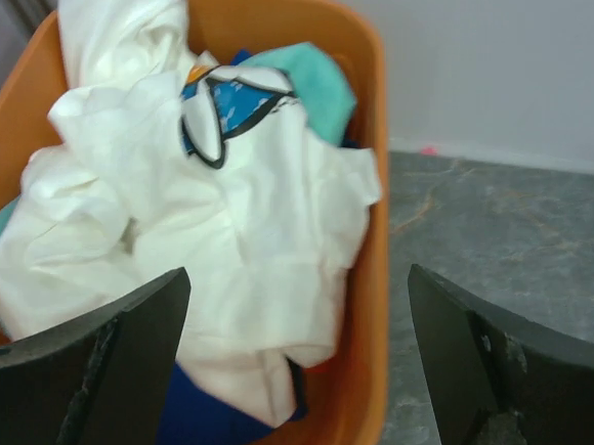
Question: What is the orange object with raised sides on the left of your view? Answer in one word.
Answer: Basket

Question: Which one is more in the foreground, pixel (455, 428) or the spot seen at (199, 430)? Answer in a sentence.
Answer: It looks like pixel (455, 428) is nearer.

Question: Is it pixel (408, 168) or the cream-white t-shirt seen at (245, 246) that's farther from the camera? Answer in a sentence.
Answer: That's pixel (408, 168).

Question: what is distance of the basket seen at (376, 225) to the camera
Give it in mm. Answer in a sentence.
Answer: Its depth is about 248 mm.

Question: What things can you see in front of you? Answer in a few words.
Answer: Orange container, white, blue and teal fabric, dark gripper fingers

Question: What's the distance to the spot seen at (322, 82) from the camera position (mm)? Tell me briefly.
Answer: 329 mm or so.

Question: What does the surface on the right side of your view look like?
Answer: It is a flat, dark grey surface with a faintly mottled look, next to a pale wall.

